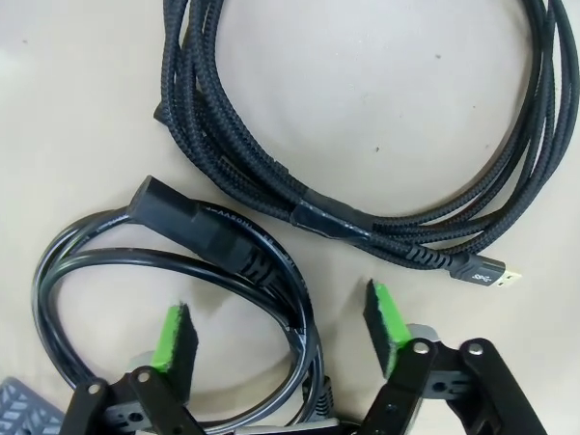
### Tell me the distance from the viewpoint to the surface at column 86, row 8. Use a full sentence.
From the viewpoint of this photo, the surface at column 86, row 8 is 11.5cm away.

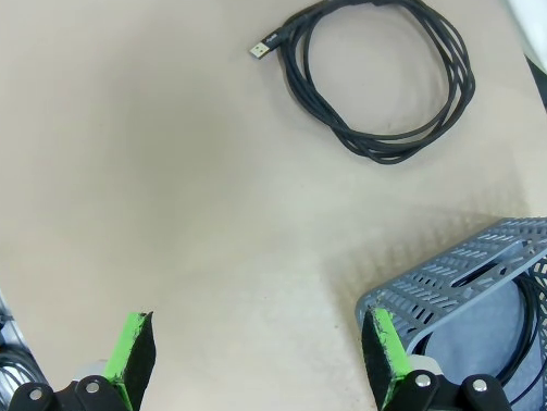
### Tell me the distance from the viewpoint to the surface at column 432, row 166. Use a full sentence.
From the viewpoint of this photo, the surface at column 432, row 166 is 34.9cm away.

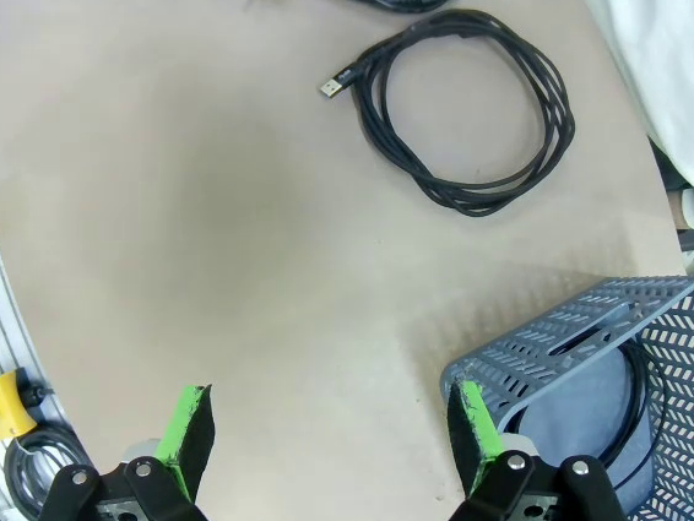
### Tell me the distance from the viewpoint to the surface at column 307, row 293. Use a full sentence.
From the viewpoint of this photo, the surface at column 307, row 293 is 32.7cm away.

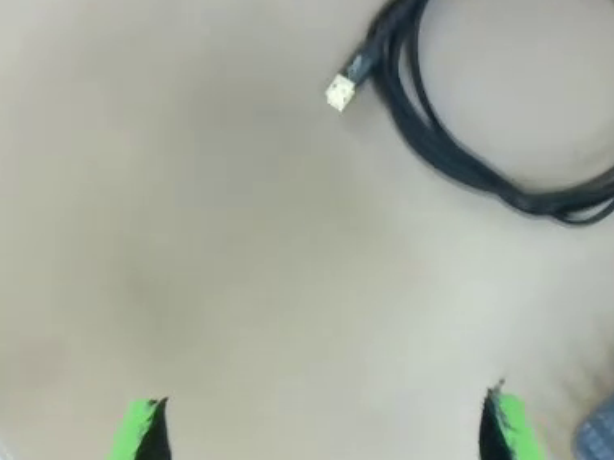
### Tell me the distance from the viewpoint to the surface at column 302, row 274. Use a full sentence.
From the viewpoint of this photo, the surface at column 302, row 274 is 31.1cm away.

